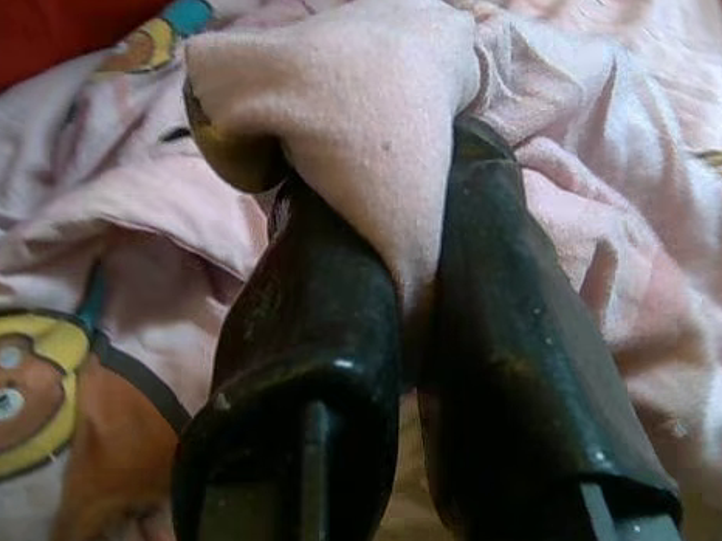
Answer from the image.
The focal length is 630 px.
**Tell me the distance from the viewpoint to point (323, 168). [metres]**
0.060

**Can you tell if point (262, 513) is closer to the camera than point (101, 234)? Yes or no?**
yes

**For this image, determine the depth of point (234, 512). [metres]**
0.070

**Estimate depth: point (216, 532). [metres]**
0.069

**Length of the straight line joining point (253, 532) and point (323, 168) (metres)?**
0.040

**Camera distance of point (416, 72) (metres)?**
0.064

